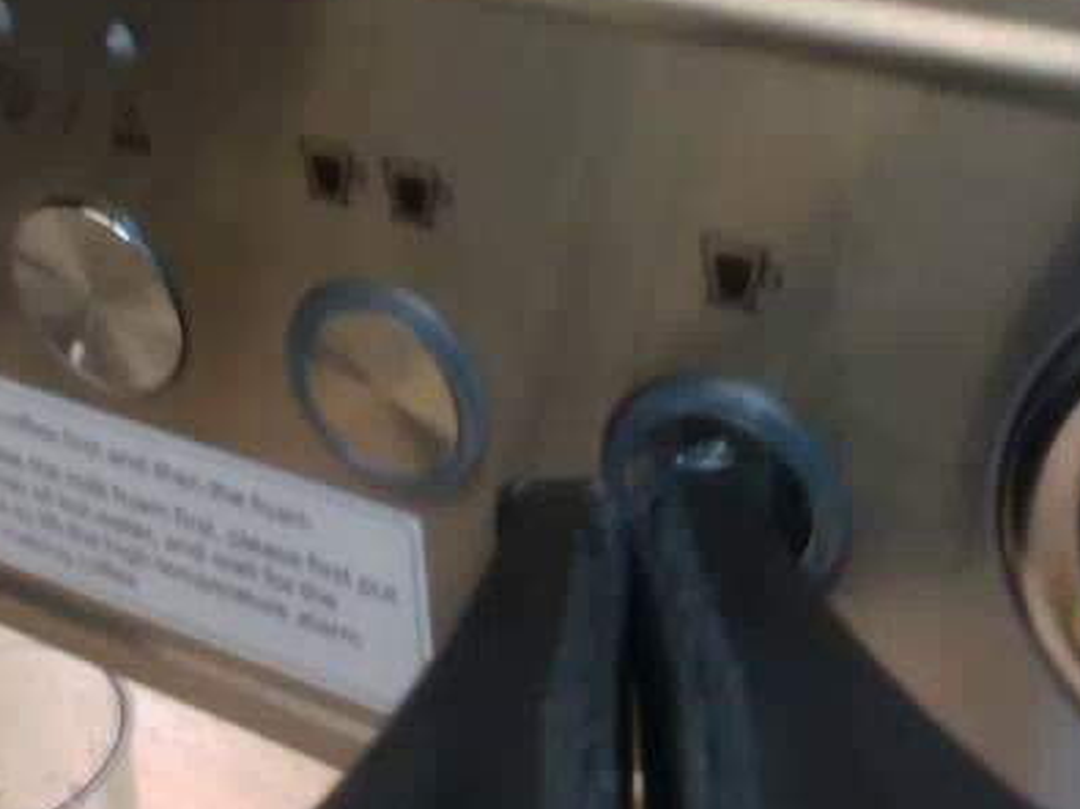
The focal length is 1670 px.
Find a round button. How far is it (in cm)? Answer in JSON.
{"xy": [91, 286], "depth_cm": 14.9}
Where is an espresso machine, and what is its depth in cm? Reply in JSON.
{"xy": [549, 124], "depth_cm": 12.0}
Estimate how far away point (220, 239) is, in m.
0.139
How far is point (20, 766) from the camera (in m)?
0.336
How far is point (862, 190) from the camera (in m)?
0.111
